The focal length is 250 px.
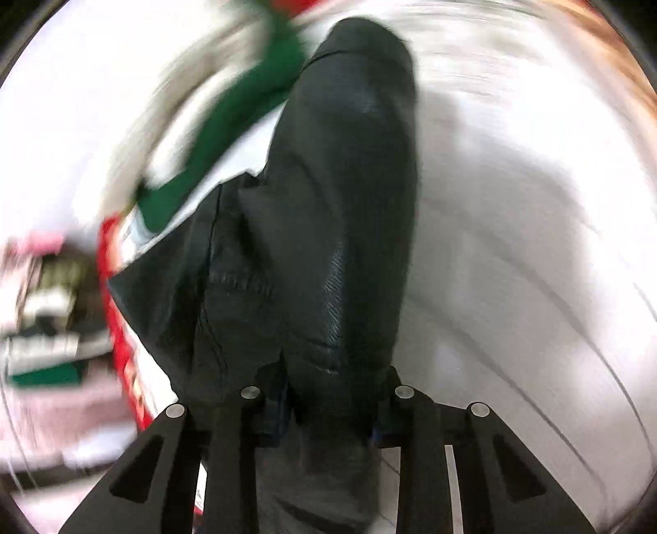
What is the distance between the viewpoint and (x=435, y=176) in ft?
0.408

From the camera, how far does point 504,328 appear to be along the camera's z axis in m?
0.105

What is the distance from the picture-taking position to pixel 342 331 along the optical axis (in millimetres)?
78

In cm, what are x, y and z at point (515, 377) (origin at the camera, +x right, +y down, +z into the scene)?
(10.5, 5.4, 10.0)

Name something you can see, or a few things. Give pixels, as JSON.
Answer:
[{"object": "black garment", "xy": [329, 230]}]

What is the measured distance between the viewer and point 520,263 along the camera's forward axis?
101mm

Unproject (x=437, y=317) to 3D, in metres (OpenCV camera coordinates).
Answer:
(0.062, 0.021, 0.125)

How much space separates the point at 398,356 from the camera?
138 mm

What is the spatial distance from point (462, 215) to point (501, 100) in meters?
0.092

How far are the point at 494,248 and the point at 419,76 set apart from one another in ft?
0.427

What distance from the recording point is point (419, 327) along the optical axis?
13.1 centimetres

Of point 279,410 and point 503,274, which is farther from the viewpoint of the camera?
point 503,274

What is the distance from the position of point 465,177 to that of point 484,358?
0.100 meters

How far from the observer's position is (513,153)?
9.8 centimetres

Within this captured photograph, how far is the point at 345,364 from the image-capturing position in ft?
0.260

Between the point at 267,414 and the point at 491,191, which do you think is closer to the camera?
the point at 267,414

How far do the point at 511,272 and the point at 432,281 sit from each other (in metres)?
0.045
